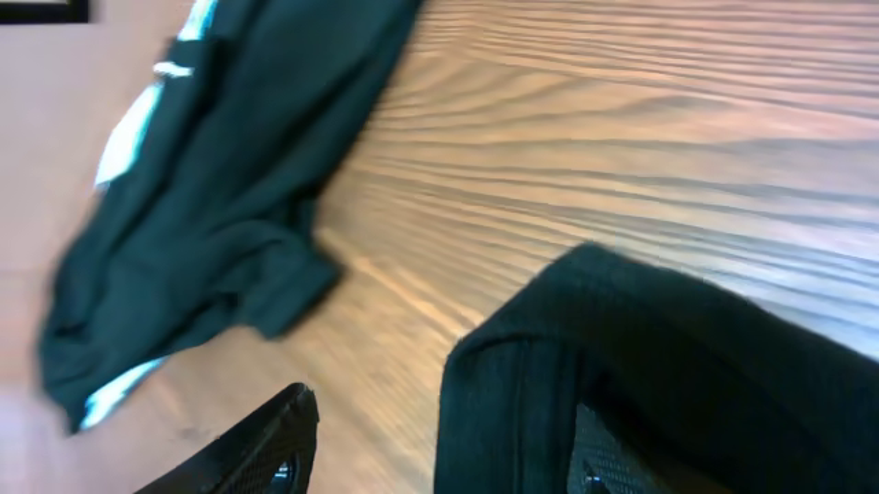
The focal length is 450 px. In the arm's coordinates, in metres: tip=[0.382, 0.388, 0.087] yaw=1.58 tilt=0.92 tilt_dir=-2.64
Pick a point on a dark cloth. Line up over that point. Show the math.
Dark cloth: at (624, 338)
Where the gripper would land: (566, 408)
Gap right in the image ≈ 0.026 m
Gap up in the image ≈ 0.023 m
Image right, in the arm's axes = (cos(yaw), sin(yaw)) = (cos(1.58), sin(1.58)) = (-0.009, 1.000)
Image up, in the arm's axes = (-sin(yaw), cos(yaw)) = (-1.000, -0.009)
Move = gap right × image right + gap up × image up = 0.026 × (-0.009, 1.000) + 0.023 × (-1.000, -0.009) = (-0.023, 0.026) m
Target = tip + move = (0.382, 0.388) + (-0.023, 0.026) = (0.359, 0.414) m
Distance to move = √((-0.023)² + 0.026²) = 0.035 m
Already lined up (within 0.02 m)? 0.035 ≥ 0.02, so no
